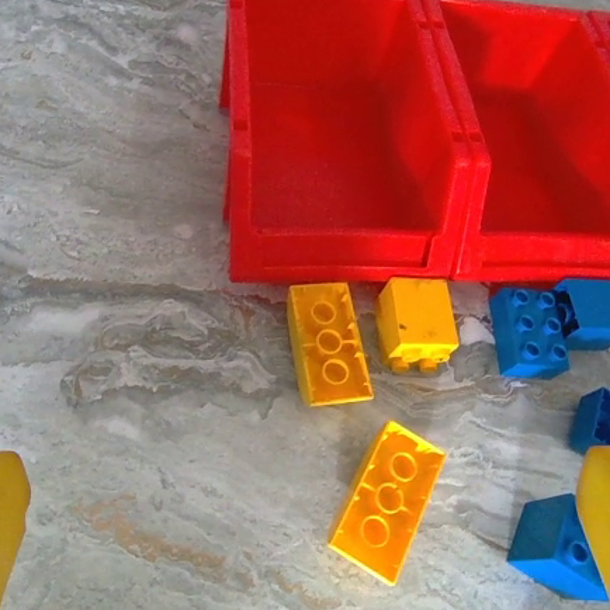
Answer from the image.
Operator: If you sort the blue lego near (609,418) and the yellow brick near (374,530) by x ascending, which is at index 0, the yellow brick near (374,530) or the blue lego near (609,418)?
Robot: The yellow brick.
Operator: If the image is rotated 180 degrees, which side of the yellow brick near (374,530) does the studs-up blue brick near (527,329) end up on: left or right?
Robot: Left.
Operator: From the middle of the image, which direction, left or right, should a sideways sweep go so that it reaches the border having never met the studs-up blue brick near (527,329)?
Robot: Left.
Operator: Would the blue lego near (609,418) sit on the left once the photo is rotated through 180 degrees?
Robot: Yes.
